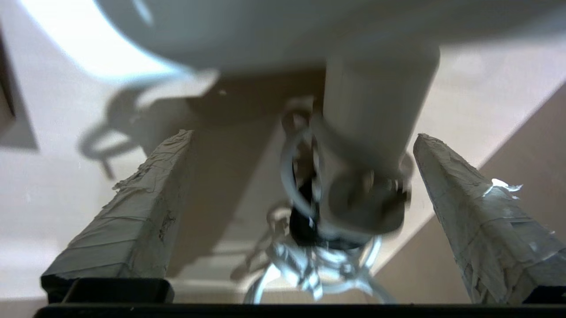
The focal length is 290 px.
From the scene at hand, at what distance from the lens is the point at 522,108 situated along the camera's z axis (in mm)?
254

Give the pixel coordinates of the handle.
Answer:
(376,132)

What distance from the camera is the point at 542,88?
0.793ft

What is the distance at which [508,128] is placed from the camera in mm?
267

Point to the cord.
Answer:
(319, 265)

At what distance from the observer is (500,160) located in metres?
0.27
